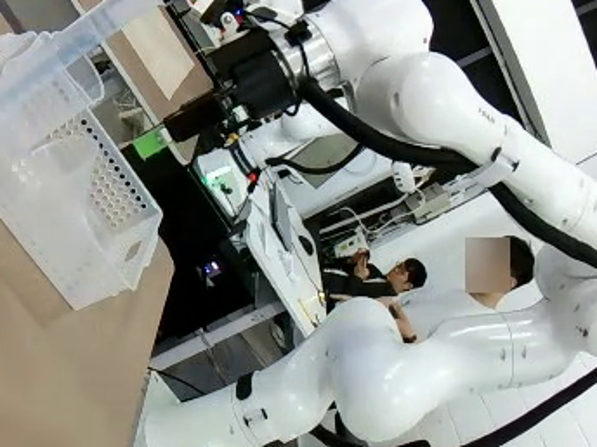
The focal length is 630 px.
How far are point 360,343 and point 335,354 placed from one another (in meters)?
0.041

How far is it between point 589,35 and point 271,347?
3.456m

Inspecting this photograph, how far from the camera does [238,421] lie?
0.826 metres

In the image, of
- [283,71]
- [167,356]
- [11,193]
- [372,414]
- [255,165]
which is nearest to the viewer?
[11,193]

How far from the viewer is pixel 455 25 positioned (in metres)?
4.756

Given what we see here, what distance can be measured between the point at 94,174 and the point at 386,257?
14.342 ft

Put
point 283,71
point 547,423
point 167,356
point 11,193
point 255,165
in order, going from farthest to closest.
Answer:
point 547,423 → point 167,356 → point 255,165 → point 283,71 → point 11,193

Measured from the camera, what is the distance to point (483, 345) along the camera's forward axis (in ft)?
2.619

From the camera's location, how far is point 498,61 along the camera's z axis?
4876mm

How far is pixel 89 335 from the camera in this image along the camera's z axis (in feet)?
2.047

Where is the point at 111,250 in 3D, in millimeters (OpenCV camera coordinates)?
(-230, 31, 752)

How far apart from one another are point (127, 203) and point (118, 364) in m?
0.223

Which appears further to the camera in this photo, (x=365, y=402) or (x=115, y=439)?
(x=365, y=402)

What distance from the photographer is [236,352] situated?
3741mm

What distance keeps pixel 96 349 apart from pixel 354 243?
166.17 inches

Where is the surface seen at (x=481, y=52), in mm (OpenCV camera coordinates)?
(1486, -1405, 4842)

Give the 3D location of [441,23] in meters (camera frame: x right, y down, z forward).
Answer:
(1.143, -1.602, 4.747)

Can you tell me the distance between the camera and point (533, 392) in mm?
3098

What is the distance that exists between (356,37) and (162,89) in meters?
1.373

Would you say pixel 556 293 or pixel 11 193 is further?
pixel 556 293

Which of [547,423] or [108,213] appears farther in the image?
[547,423]

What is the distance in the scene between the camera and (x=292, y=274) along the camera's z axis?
7.222 feet

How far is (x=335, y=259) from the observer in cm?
445.1
